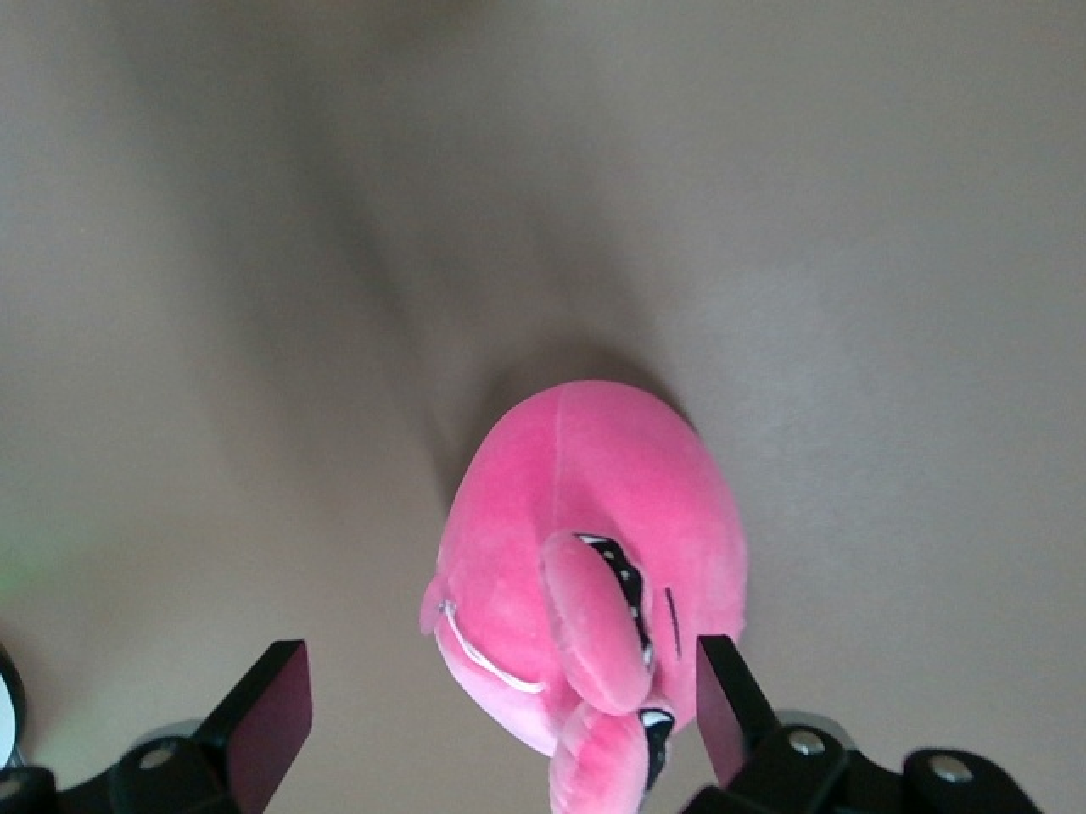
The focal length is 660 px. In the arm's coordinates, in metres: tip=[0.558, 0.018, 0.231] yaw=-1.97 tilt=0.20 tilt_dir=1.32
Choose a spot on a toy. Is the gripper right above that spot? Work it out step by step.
Toy: pixel (594, 551)
Spot straight below the gripper: (550, 556)
Gap right in the image: about 0.014 m
Gap up in the image: about 0.000 m
Image right, in the arm's axes = (cos(yaw), sin(yaw)) = (cos(-1.97), sin(-1.97)) = (-0.389, -0.921)
Image up, in the arm's axes = (-sin(yaw), cos(yaw)) = (0.921, -0.389)
Move = gap right * image right + gap up * image up = 0.014 * (-0.389, -0.921) + 0.000 * (0.921, -0.389) = (-0.005, -0.013) m
New position = tip + move = (0.558, 0.018) + (-0.005, -0.013) = (0.553, 0.005) m
Distance to move = sqrt((-0.005)^2 + (-0.013)^2) = 0.014 m
Lined up (within 0.02 m)? 0.014 < 0.02, so yes
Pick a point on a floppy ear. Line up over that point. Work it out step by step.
Floppy ear: pixel (594, 631)
Spot straight below the gripper: (550, 556)
Gap right in the image: about 0.017 m
Gap up in the image: about -0.019 m
Image right, in the arm's axes = (cos(yaw), sin(yaw)) = (cos(-1.97), sin(-1.97)) = (-0.389, -0.921)
Image up, in the arm's axes = (-sin(yaw), cos(yaw)) = (0.921, -0.389)
Move = gap right * image right + gap up * image up = 0.017 * (-0.389, -0.921) + (-0.019) * (0.921, -0.389) = (-0.024, -0.008) m
New position = tip + move = (0.558, 0.018) + (-0.024, -0.008) = (0.534, 0.010) m
Distance to move = sqrt((-0.024)^2 + (-0.008)^2) = 0.025 m
Lined up already (within 0.02 m)? 0.025 >= 0.02, so no
